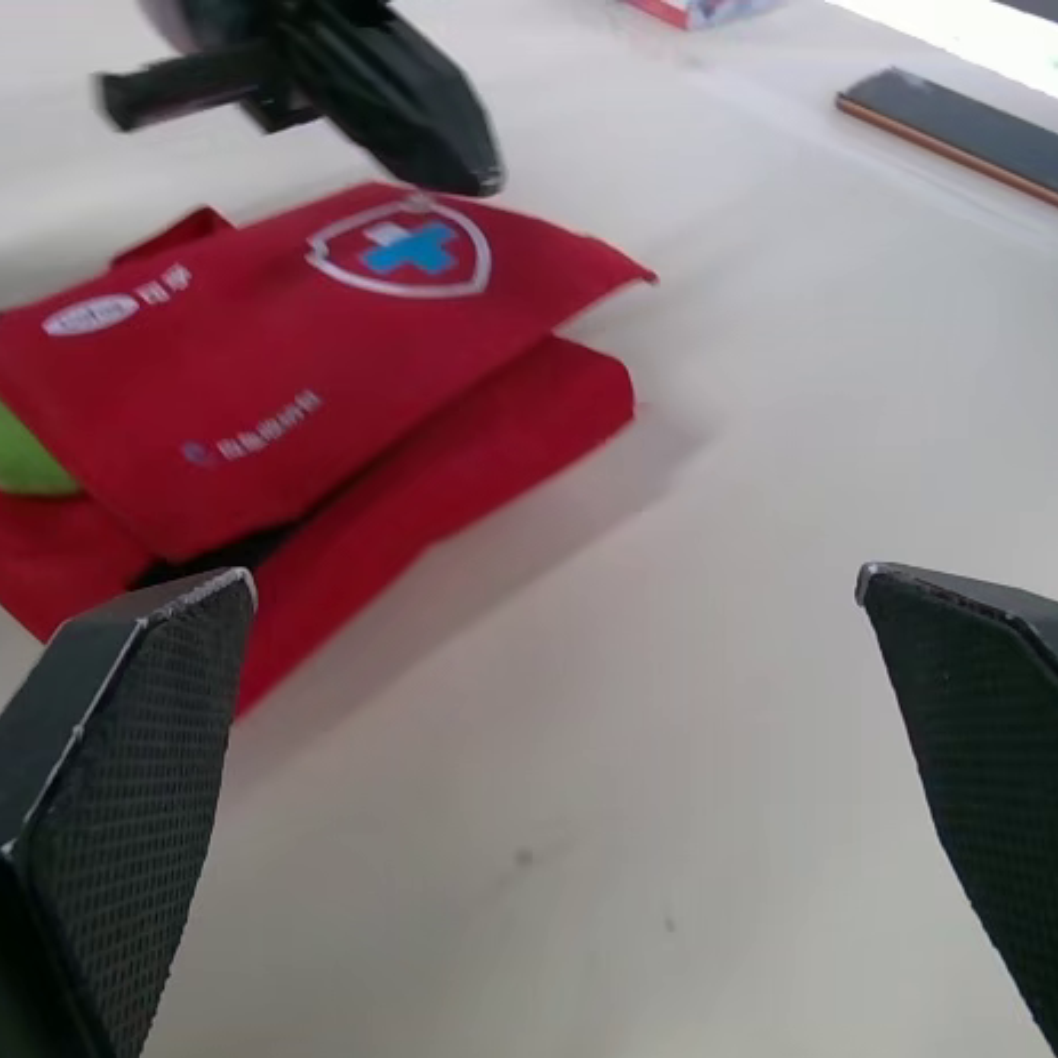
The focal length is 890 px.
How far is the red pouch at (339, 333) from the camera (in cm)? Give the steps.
Real size ≈ 17.6 cm
Edge pixels: (57, 456), (569, 234)
Size in pixels = √((569 - 57)² + (456 - 234)²) = 558 px
Depth = focal length × real size / size in pixels = 890 × 17.6 / 558 = 28.1 cm
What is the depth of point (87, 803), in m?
0.062
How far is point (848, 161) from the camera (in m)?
0.481
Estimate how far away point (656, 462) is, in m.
0.315
